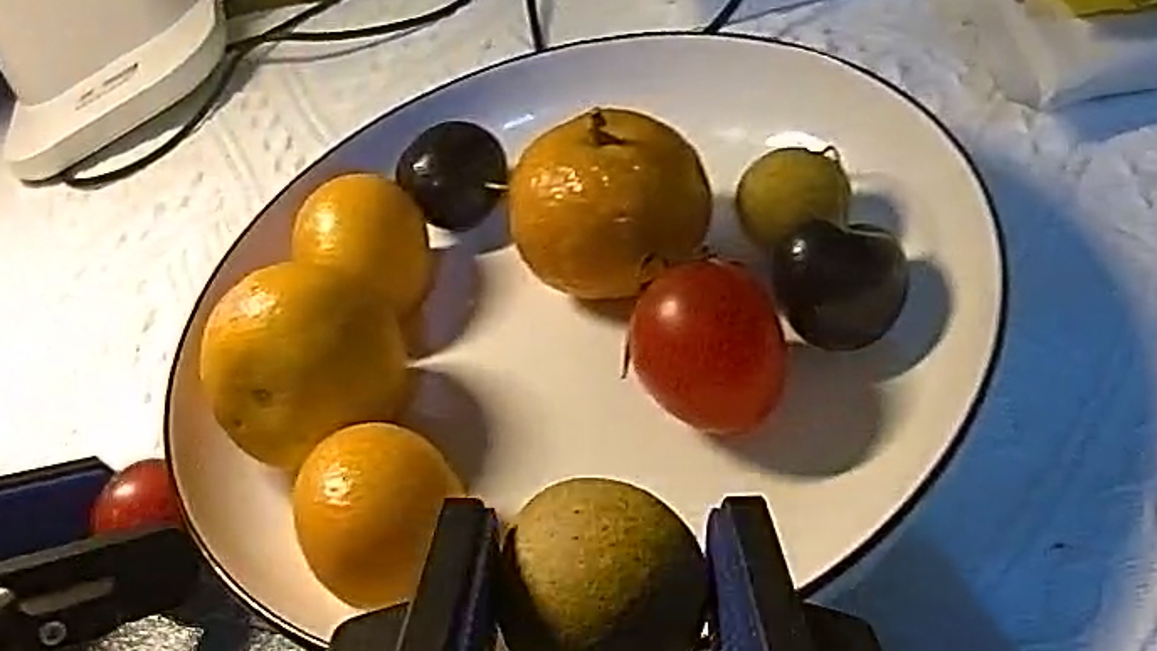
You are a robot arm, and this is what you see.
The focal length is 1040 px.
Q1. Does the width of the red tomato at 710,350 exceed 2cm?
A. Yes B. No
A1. A

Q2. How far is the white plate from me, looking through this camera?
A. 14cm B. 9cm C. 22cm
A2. C

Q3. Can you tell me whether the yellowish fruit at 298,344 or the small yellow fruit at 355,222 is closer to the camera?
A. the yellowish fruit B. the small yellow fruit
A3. A

